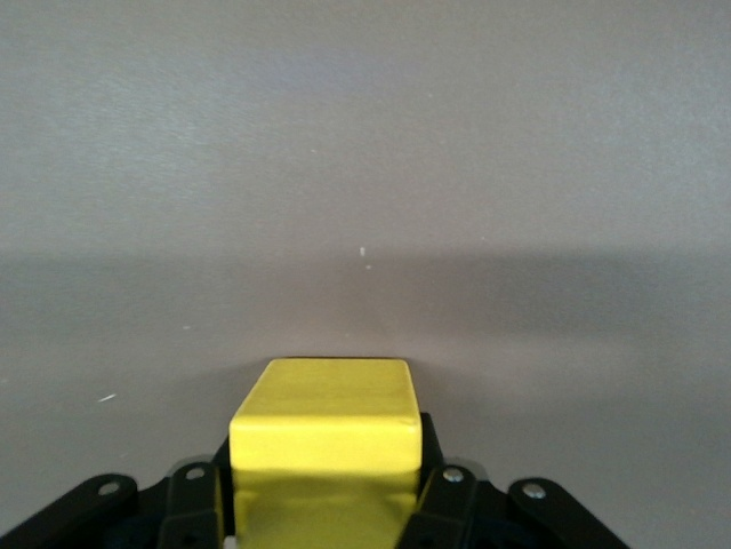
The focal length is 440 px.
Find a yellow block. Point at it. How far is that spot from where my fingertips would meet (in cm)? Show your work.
Where the fingertips would meet: at (339, 437), depth ≈ 16.4 cm
Yellow block: at (326, 429), depth ≈ 11.5 cm
Forward = object depth - fingertip depth = 11.5 - 16.4 = -4.9 cm
Right of the fingertips ≈ 0.0 cm
Down from the fingertips ≈ -2.0 cm
Total distance = sqrt(forward^2 + right^2 + down^2) = sqrt((-4.9)^2 + 0.0^2 + (-2.0)^2) = 5.3 cm
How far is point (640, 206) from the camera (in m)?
0.16
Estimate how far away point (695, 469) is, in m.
0.17
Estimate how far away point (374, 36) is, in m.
0.15
